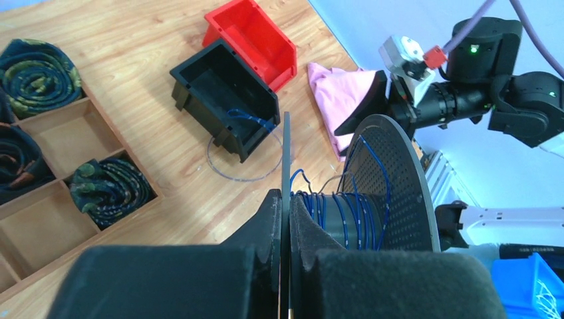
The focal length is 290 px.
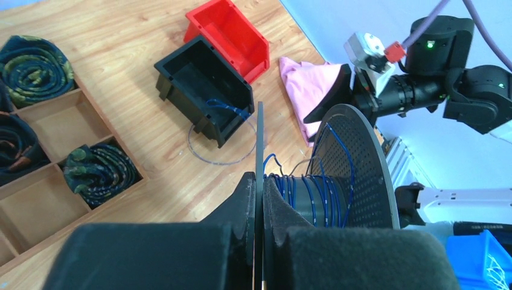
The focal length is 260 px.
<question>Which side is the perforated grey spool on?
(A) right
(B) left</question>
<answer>(A)</answer>
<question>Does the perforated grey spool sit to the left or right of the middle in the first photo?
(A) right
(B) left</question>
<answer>(A)</answer>
